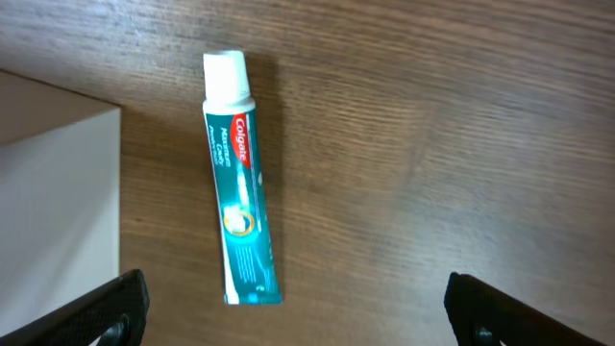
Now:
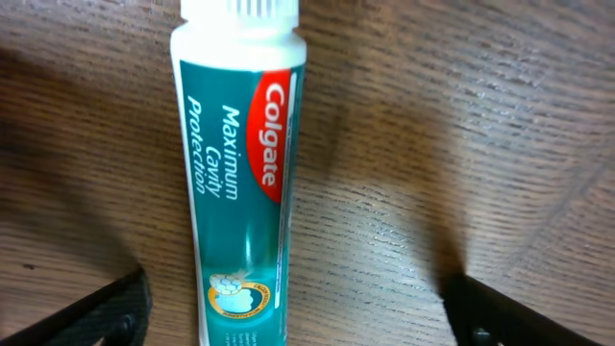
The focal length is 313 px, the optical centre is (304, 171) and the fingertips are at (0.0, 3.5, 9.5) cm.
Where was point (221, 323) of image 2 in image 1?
[232, 239]
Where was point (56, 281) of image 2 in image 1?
[150, 229]
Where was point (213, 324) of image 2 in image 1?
[228, 240]
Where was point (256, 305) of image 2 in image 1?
[247, 226]
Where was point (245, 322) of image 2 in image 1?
[244, 237]
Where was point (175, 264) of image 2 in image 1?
[210, 216]
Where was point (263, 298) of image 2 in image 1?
[251, 222]
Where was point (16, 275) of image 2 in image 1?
[132, 226]
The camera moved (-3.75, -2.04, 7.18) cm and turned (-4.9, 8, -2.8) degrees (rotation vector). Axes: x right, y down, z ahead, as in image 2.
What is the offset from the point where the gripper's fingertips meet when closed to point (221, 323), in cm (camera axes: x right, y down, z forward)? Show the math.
In image 1: (232, 239)
Lens distortion: small
With the camera's turn undone = (232, 239) rotated by (4.9, -8, 2.8) degrees = (183, 209)
Shift in y = 209 - 323 = -114 px
Pixels from centre = 209 - 171 = 38 px
Depth = (focal length × move down - pixels from centre × move ahead) / shift = (313 × (-2.04) - 38 × 7.18) / (-114) = (-638.52 - 272.84) / (-114) = -911.36 / (-114) = 8.0 cm
Right of the camera = (x - centre x) × depth / focal length = (221 - 304) × 8.0 / 313 = -2.1 cm
Down from the camera = (y - centre y) × depth / focal length = (323 - 171) × 8.0 / 313 = 3.9 cm
From the fingertips = (right, down, depth) - fingertips = (-2.1, 3.9, 8.0) - (0.0, 3.5, 9.5) = (-2.1, 0.4, -1.5) cm
Would closing now pinch that exact spot? maybe
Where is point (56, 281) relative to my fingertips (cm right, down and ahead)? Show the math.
In image 1: (150, 229)
Lens distortion: small
With the camera's turn undone = (150, 229) rotated by (4.9, -8, 2.8) degrees = (91, 196)
Shift in y = 196 - 281 = -85 px
Pixels from centre = 196 - 171 = 25 px
Depth = (focal length × move down - pixels from centre × move ahead) / shift = (313 × (-2.04) - 25 × 7.18) / (-85) = (-638.52 - 179.5) / (-85) = -818.02 / (-85) = 9.6 cm
Right of the camera ≈ -7.8 cm
Down from the camera ≈ 3.4 cm
From the fingertips = (right, down, depth) - fingertips = (-7.8, 3.4, 9.6) - (0.0, 3.5, 9.5) = (-7.8, -0.1, 0.1) cm
Would closing now pinch that exact spot? no
